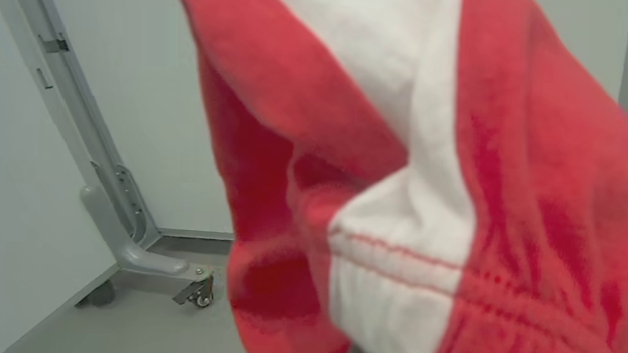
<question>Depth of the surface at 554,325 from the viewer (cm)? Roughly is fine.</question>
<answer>about 6 cm</answer>
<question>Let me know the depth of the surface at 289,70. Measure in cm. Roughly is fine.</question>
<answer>about 8 cm</answer>
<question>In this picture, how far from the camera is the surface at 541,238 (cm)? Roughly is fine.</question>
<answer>about 6 cm</answer>
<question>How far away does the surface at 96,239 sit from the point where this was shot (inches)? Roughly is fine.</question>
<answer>about 38 in</answer>
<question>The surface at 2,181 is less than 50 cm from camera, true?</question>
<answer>no</answer>
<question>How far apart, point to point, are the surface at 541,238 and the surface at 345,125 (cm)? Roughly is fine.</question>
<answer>about 4 cm</answer>
